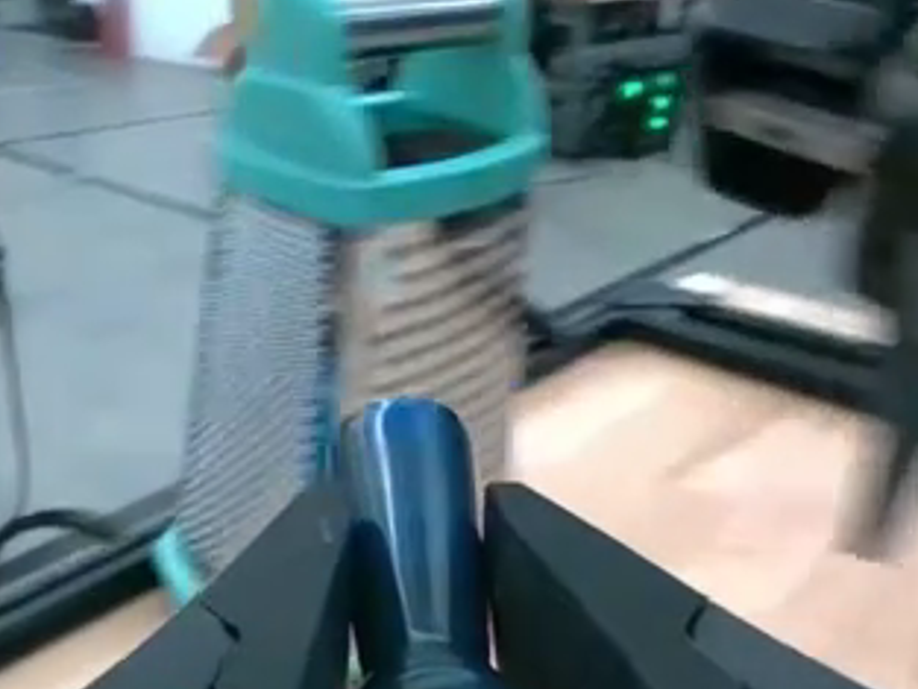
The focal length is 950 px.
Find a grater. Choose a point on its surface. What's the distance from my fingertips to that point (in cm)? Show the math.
Where the fingertips would meet: at (412, 516), depth ≈ 11.0 cm
Grater: at (365, 253), depth ≈ 29.6 cm
Forward = object depth − fingertip depth = 29.6 − 11.0 = 18.6 cm
Right of the fingertips ≈ 0.2 cm
Down from the fingertips ≈ -4.9 cm
Total distance = √(forward² + right² + down²) = √(18.6² + 0.2² + (-4.9)²) = 19.2 cm
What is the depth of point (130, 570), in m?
0.42
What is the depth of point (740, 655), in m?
0.07
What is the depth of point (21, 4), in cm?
598.3
